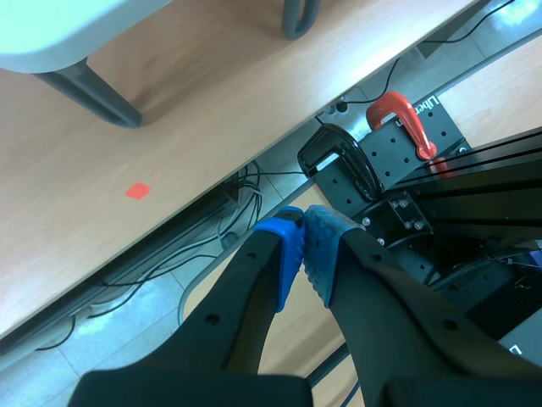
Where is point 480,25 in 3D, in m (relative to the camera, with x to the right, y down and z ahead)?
(0.791, -0.708, 1.260)

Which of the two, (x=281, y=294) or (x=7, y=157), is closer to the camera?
(x=281, y=294)

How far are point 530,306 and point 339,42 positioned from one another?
0.391 meters

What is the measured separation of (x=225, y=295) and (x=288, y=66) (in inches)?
16.38

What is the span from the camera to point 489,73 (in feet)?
1.449

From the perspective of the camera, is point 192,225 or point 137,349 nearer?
point 192,225

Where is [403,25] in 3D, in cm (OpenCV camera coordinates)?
(17.6, -25.0, 44.8)

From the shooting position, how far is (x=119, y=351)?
116.1 cm

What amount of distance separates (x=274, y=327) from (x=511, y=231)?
27.5 cm

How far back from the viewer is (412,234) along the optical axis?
1.254 ft

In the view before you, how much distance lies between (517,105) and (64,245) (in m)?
0.619

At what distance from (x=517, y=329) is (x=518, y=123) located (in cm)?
27.0

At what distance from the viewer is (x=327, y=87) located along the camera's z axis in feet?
1.440

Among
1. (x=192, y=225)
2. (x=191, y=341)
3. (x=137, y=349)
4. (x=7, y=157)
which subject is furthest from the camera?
(x=137, y=349)

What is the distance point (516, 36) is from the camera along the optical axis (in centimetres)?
127.1

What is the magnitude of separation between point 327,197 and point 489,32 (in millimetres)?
1319

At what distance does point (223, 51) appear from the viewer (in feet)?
1.412

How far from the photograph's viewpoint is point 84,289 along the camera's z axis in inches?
22.64

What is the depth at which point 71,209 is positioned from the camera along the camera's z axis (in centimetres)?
41.6

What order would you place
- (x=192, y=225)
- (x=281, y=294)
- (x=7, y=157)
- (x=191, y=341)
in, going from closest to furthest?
1. (x=191, y=341)
2. (x=281, y=294)
3. (x=7, y=157)
4. (x=192, y=225)

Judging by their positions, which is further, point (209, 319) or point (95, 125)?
point (95, 125)

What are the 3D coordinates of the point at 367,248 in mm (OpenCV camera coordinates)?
(27, 11, 96)

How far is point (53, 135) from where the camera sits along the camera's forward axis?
41.6cm
